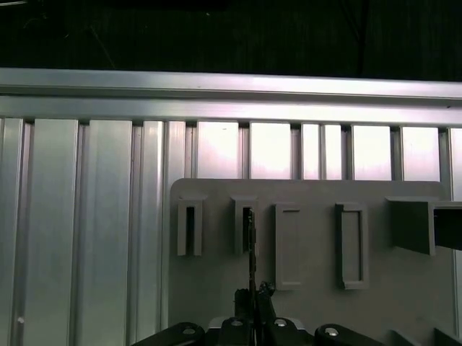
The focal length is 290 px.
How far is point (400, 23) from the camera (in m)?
1.107
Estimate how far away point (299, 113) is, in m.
0.219
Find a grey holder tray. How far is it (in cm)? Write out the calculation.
Position in the image: (356, 254)
Opposite edges: (170, 258), (453, 263)
Apparent size = √((453 - 170)² + (263 - 258)²) = 283 px
Real size ≈ 21.2 cm
Distance = focal length · real size / apparent size = 290 · 21.2 / 283 = 21.7 cm
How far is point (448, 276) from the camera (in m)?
0.212
